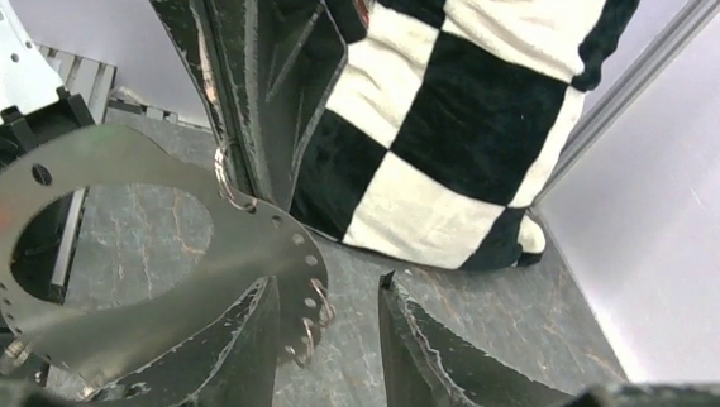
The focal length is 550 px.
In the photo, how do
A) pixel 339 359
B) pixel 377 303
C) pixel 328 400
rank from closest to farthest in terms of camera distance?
pixel 328 400 < pixel 339 359 < pixel 377 303

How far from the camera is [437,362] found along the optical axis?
0.288 ft

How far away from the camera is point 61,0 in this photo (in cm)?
65.0

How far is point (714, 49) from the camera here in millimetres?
778

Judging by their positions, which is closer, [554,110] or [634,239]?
[554,110]

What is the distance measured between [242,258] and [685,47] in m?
0.851

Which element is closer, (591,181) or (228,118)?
(228,118)

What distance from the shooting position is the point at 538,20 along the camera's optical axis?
0.530 meters

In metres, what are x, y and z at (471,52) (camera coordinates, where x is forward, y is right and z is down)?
(0.550, 0.109, -0.148)

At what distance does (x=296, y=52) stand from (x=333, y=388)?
15.68 inches

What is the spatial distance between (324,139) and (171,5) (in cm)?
44.9

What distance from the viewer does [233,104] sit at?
0.174m

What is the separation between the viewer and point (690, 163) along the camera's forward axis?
2.532 ft

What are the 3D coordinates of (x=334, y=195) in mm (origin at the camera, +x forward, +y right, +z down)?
(631, -30, -9)

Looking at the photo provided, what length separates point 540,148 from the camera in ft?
2.006

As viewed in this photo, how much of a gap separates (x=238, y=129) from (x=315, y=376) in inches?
15.43

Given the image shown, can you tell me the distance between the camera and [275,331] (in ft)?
0.439

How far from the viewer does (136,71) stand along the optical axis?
72.3 centimetres

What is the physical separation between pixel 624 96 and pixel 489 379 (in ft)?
2.987

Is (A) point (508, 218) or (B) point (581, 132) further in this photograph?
(B) point (581, 132)

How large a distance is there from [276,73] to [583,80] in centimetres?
48.9

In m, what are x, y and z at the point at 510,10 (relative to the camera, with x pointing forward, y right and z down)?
(0.525, 0.140, -0.180)

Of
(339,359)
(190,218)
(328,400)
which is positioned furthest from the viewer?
(190,218)
